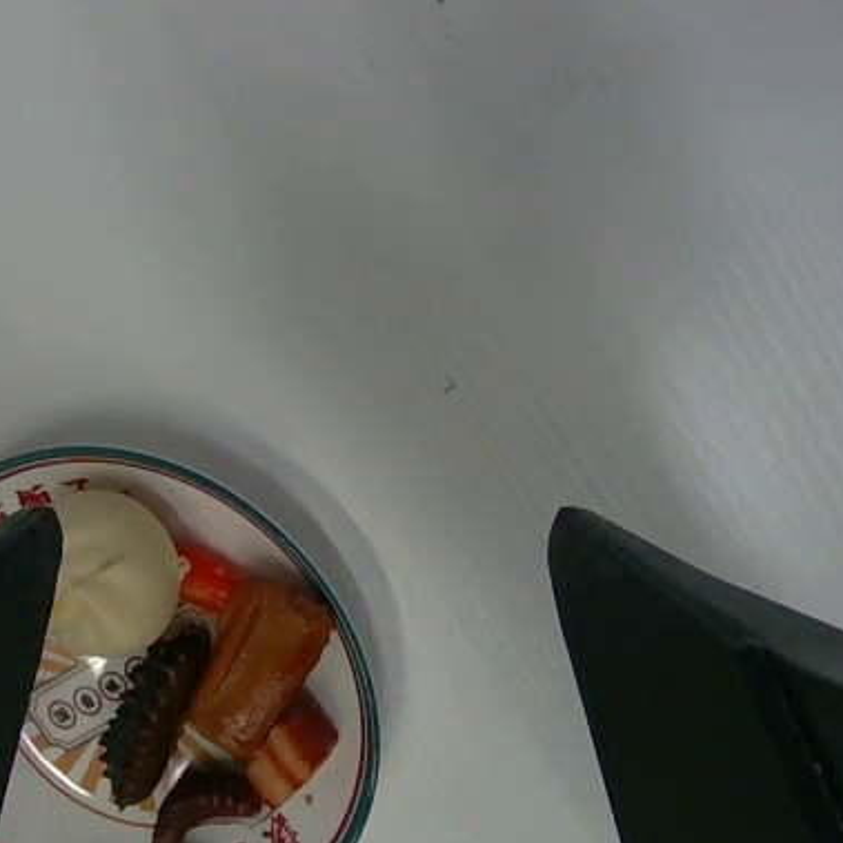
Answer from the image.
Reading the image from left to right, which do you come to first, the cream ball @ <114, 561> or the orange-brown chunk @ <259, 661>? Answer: the cream ball
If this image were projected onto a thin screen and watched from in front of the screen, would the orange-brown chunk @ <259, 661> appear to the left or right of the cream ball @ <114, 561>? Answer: right
